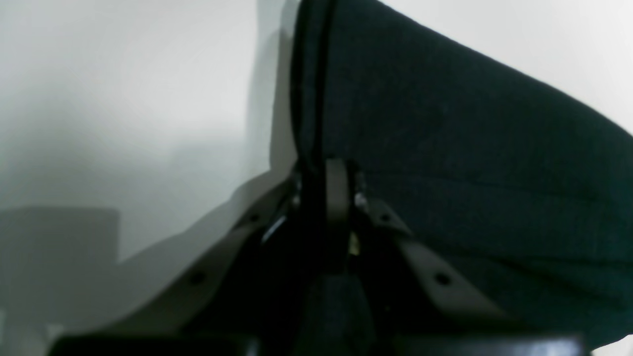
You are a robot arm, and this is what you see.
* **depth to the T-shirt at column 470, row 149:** 0.144 metres.
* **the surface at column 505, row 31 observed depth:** 0.165 metres.
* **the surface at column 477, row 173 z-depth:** 0.146 metres.
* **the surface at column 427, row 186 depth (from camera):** 0.137 metres.
